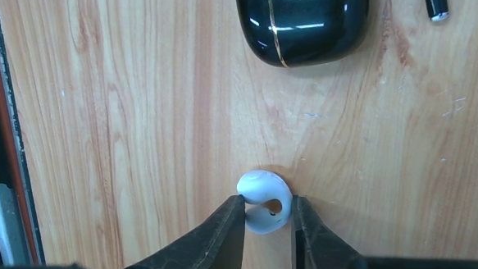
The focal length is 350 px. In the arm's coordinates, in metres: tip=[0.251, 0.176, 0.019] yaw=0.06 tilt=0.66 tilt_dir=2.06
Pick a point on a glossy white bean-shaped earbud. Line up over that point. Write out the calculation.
Glossy white bean-shaped earbud: pixel (262, 188)
Spot straight below the gripper: (265, 204)
Gap right in the picture ≈ -0.001 m
Gap up in the picture ≈ 0.008 m
Picture right, in the arm's axes = (cos(yaw), sin(yaw)) = (cos(0.06), sin(0.06)) = (0.998, 0.060)
Picture up, in the arm's axes = (-sin(yaw), cos(yaw)) = (-0.060, 0.998)
Move = gap right × picture right + gap up × picture up = -0.001 × (0.998, 0.060) + 0.008 × (-0.060, 0.998) = (-0.001, 0.008) m
Target = tip + move = (0.251, 0.176) + (-0.001, 0.008) = (0.250, 0.184) m
Length of the move = √((-0.001)² + 0.008²) = 0.008 m
Lined up already (within 0.02 m)? 0.008 < 0.02, so yes
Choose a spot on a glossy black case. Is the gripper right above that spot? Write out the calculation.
Glossy black case: pixel (318, 20)
Spot straight below the gripper: (265, 204)
Gap right in the picture ≈ 0.025 m
Gap up in the picture ≈ 0.072 m
Picture right, in the arm's axes = (cos(yaw), sin(yaw)) = (cos(0.06), sin(0.06)) = (0.998, 0.060)
Picture up, in the arm's axes = (-sin(yaw), cos(yaw)) = (-0.060, 0.998)
Move = gap right × picture right + gap up × picture up = 0.025 × (0.998, 0.060) + 0.072 × (-0.060, 0.998) = (0.021, 0.073) m
Target = tip + move = (0.251, 0.176) + (0.021, 0.073) = (0.272, 0.249) m
Length of the move = √(0.021² + 0.073²) = 0.076 m
Lined up (within 0.02 m)? 0.076 ≥ 0.02, so no
